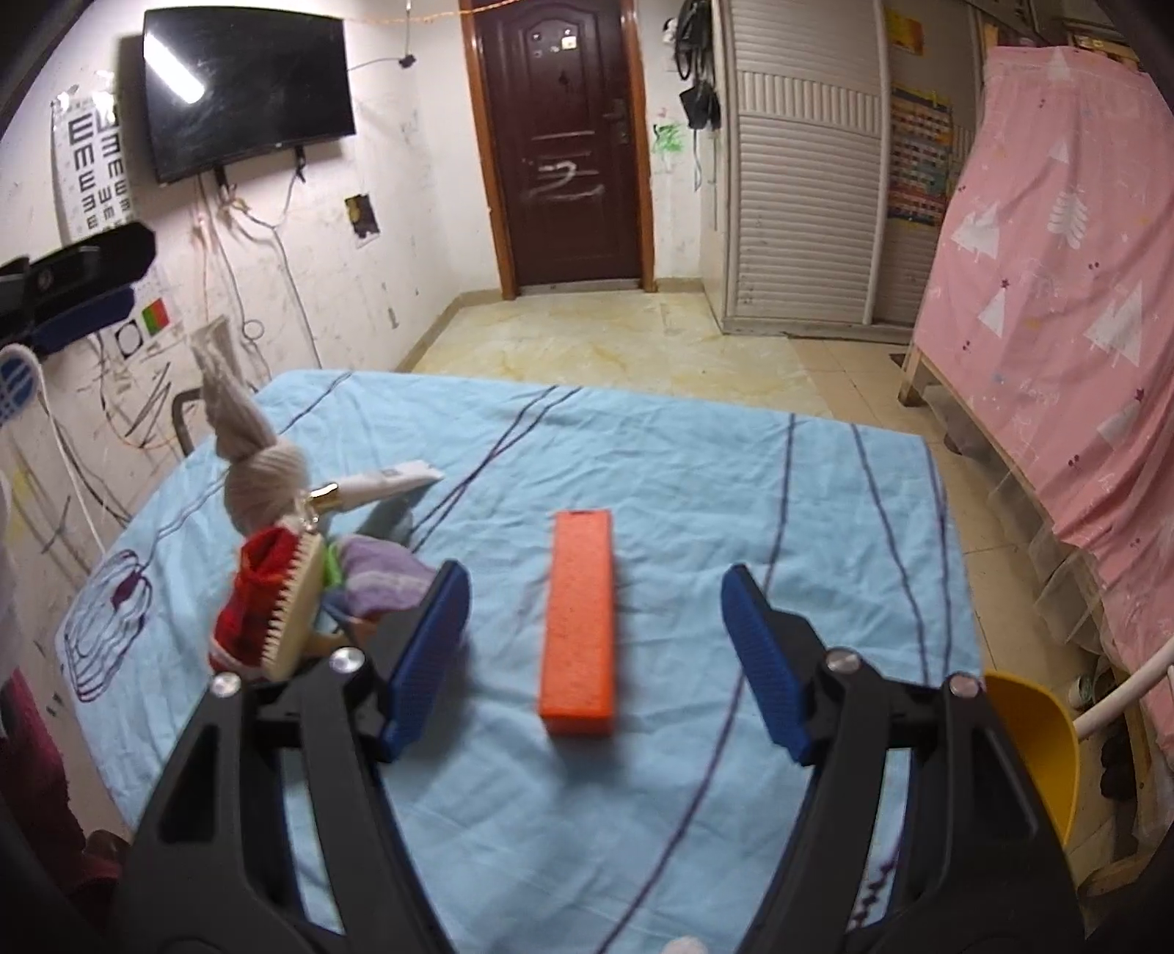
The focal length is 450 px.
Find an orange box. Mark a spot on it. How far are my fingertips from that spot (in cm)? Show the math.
Where the fingertips would meet: pixel (598, 587), depth ≈ 12.9 cm
Orange box: pixel (577, 697), depth ≈ 12.9 cm
Forward = object depth − fingertip depth = 12.9 − 12.9 = 0.0 cm
Right of the fingertips ≈ -0.7 cm
Down from the fingertips ≈ 3.8 cm
Total distance = √(forward² + right² + down²) = √(0.0² + (-0.7)² + 3.8²) = 3.9 cm
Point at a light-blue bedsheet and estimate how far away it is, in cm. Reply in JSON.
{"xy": [536, 839], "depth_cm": 10.9}
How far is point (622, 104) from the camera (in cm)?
180.3
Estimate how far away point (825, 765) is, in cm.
5.0
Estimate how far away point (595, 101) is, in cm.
180.3
